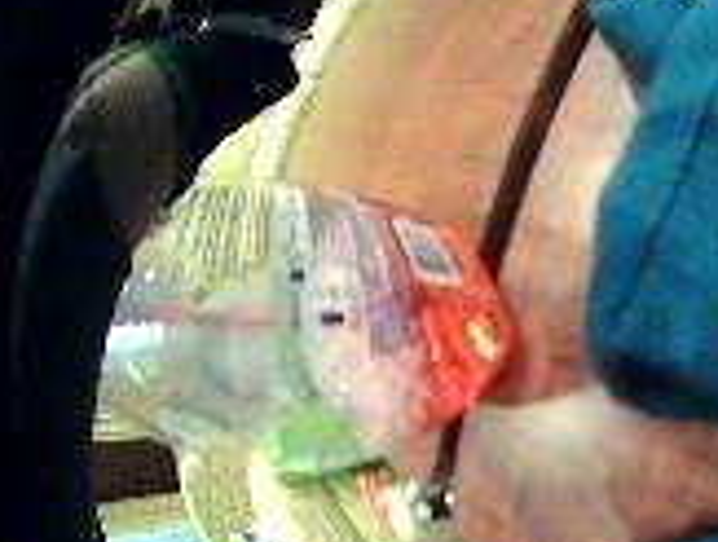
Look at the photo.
If I'm looking through this camera, how far away is pixel <535, 341>, in inches? Reply in plain English. About 4.3 inches from the camera.
How far are pixel <504, 152> and pixel <486, 156> from each other, in inches? Reply in plain English. Looks like 0.4 inches.
Distance from camera to pixel <451, 160>: does it exceed 5 inches? Yes.
I'd like to know the distance between pixel <451, 160> and pixel <535, 341>. (Unit: inches) Reply in plain English. Somewhere around 4.1 inches.
depth from camera for pixel <513, 240>
(Unit: inches) Reply in plain English. Maybe 4.9 inches.
